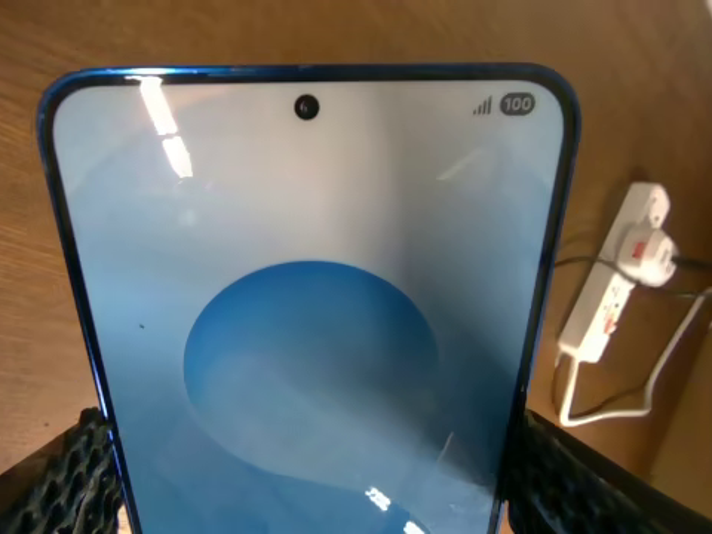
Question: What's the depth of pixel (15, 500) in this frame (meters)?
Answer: 0.057

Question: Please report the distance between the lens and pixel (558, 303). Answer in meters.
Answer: 0.528

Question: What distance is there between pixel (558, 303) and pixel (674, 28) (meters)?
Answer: 0.320

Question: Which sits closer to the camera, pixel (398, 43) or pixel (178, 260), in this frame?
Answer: pixel (178, 260)

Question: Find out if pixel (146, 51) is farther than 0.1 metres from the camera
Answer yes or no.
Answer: yes

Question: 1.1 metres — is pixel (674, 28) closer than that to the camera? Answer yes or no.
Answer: yes

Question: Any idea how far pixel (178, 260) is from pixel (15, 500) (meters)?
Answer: 0.039

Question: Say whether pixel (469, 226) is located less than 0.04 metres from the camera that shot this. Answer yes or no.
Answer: no

